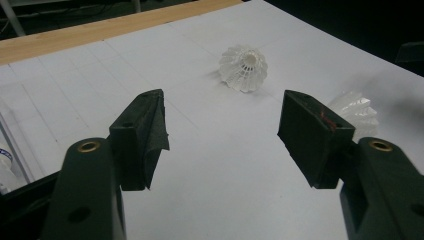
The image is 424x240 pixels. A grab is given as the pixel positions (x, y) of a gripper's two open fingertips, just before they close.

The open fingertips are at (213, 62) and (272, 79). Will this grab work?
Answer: Yes

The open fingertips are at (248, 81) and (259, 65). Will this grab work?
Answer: Yes

